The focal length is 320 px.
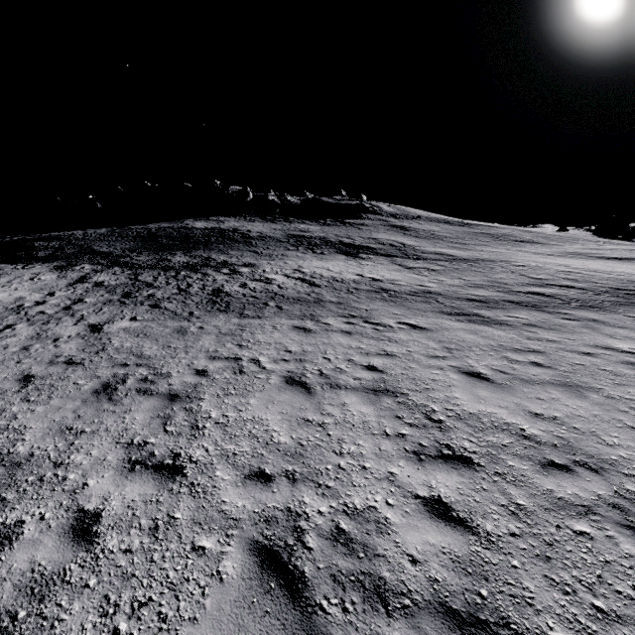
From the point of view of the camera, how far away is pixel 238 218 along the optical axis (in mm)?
52438

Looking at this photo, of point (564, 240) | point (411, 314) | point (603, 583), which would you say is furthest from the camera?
point (564, 240)

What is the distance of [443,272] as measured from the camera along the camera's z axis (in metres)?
23.1

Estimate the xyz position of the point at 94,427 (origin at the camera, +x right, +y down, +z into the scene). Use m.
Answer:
(-3.88, 1.91, 5.54)

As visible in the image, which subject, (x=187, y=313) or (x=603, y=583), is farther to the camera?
(x=187, y=313)

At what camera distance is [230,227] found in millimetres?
43125

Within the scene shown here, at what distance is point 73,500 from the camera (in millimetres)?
3994

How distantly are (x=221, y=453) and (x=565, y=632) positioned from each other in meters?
4.14

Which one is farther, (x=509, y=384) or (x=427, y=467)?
(x=509, y=384)

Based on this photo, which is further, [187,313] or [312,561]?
[187,313]

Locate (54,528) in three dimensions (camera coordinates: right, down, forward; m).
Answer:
(-3.00, 2.40, 3.62)

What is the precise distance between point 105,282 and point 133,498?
19567 mm

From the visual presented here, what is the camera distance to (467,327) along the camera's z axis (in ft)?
36.0

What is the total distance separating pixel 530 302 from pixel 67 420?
1715cm

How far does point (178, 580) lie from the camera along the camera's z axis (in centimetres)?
304

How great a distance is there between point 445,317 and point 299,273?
11.6 meters

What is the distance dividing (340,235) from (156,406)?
124 ft

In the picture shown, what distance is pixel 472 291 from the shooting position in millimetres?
17250

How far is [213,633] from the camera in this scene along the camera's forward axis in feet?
8.63

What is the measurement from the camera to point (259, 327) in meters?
11.1

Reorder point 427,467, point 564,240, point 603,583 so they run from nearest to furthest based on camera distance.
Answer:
1. point 603,583
2. point 427,467
3. point 564,240

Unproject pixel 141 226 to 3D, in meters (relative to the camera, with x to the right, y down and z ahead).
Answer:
(-24.22, -12.48, 43.66)

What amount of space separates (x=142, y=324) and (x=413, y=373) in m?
9.82
